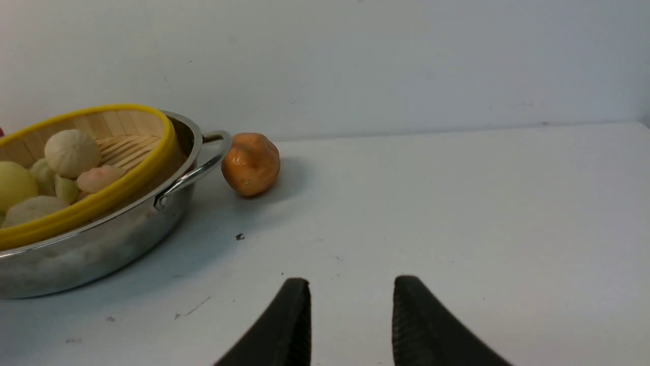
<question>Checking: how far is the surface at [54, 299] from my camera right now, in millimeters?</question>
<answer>Approximately 399 mm.</answer>
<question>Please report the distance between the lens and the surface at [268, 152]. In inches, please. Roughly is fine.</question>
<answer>Approximately 19 in.</answer>
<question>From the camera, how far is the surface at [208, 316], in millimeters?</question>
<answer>Approximately 362 mm.</answer>
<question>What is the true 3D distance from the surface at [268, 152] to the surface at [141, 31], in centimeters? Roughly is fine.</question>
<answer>Approximately 22 cm.</answer>
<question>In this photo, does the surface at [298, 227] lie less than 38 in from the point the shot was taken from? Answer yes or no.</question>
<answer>Yes.</answer>
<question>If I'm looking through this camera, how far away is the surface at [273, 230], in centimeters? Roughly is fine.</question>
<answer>Approximately 45 cm.</answer>
